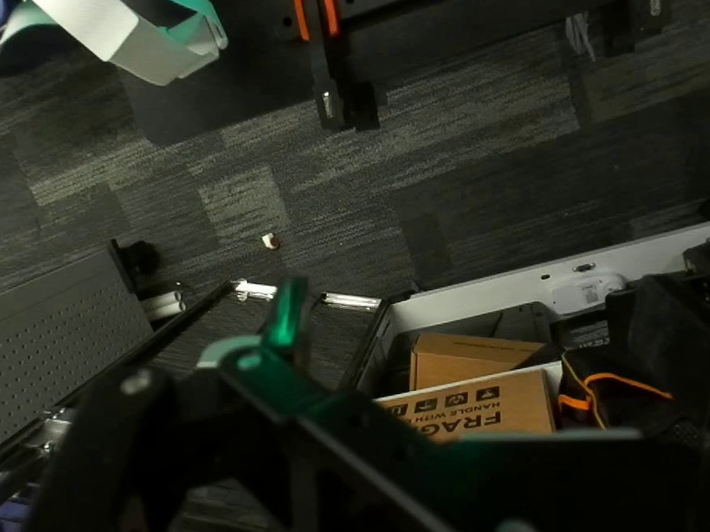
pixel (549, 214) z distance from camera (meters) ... 1.45
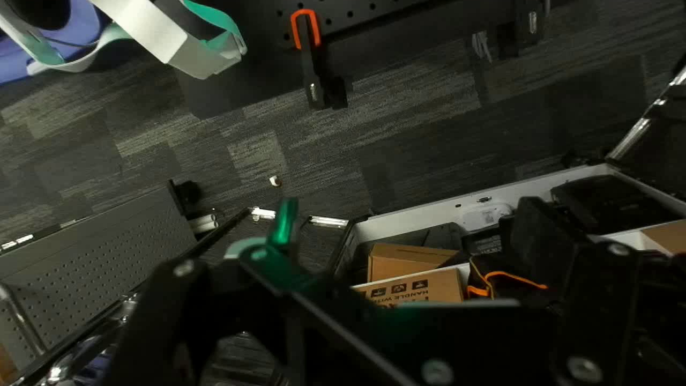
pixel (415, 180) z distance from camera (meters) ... 1.50
